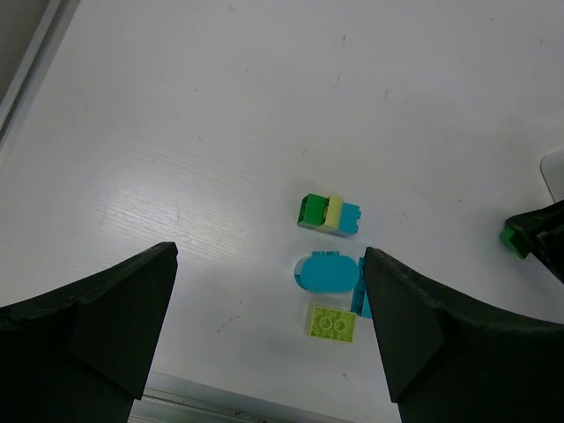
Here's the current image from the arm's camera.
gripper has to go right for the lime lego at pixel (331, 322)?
yes
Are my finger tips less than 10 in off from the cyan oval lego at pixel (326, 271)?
yes
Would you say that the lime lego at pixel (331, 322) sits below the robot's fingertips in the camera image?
yes
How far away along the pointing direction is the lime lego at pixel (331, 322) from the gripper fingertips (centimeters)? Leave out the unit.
6.0
